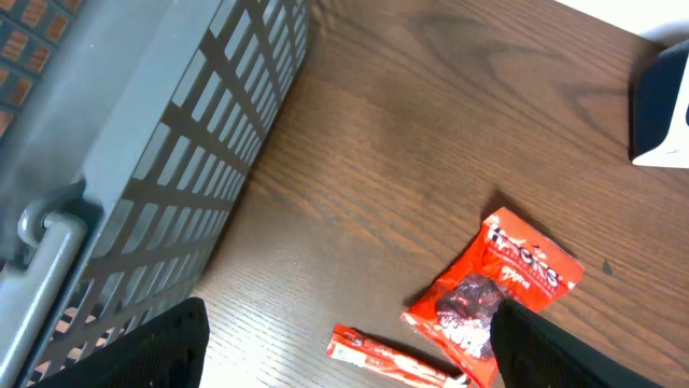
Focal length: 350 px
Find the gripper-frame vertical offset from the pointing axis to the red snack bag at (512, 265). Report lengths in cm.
The up/down move of the end effector in its own frame that lines it up with the red snack bag at (512, 265) is 14.4 cm down.
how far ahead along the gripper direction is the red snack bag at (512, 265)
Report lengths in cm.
Approximately 21.0 cm.
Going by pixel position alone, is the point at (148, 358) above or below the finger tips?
The point at (148, 358) appears below the finger tips in the photo.
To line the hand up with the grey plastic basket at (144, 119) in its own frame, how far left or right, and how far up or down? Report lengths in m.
Aligning the claw with the grey plastic basket at (144, 119) in the gripper frame takes 0.069 m left and 0.043 m up.
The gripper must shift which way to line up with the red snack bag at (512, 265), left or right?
I'm going with right.
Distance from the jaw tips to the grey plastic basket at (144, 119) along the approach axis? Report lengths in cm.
4.7 cm along the approach axis.
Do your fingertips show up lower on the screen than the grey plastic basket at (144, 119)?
Yes.
